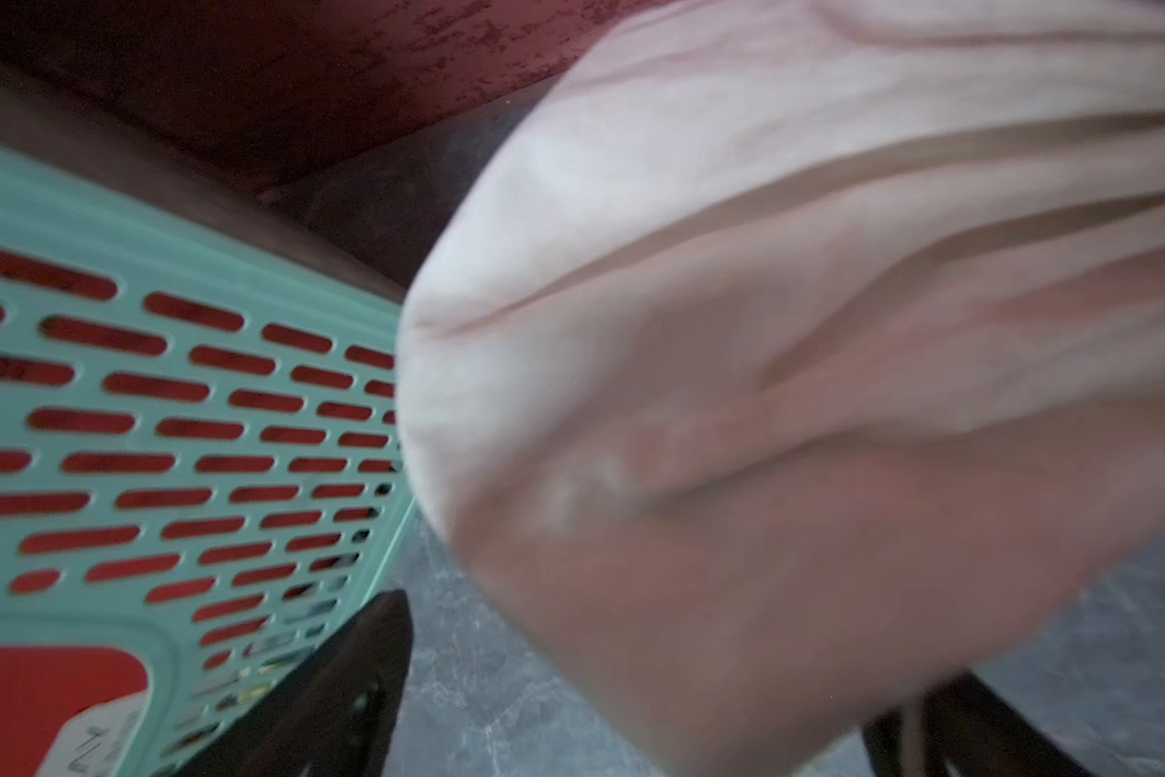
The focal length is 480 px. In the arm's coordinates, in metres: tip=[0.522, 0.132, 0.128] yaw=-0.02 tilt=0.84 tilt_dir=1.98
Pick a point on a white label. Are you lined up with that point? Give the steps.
White label: at (93, 739)
Going straight down, the gripper lands at: (742, 555)
Gap right in the image: about -0.249 m
Gap up in the image: about -0.070 m
Image right, in the arm's axes = (cos(yaw), sin(yaw)) = (cos(-0.02), sin(-0.02)) = (1.000, -0.020)
Image up, in the arm's axes = (-sin(yaw), cos(yaw)) = (0.020, 1.000)
Move = gap right * image right + gap up * image up = -0.249 * (1.000, -0.020) + (-0.070) * (0.020, 1.000) = (-0.250, -0.065) m
Goal = tip + move = (0.522, 0.132) + (-0.250, -0.065) = (0.272, 0.067) m
Length of the move = sqrt((-0.250)^2 + (-0.065)^2) = 0.258 m
Lined up (within 0.02 m)? 0.258 >= 0.02, so no
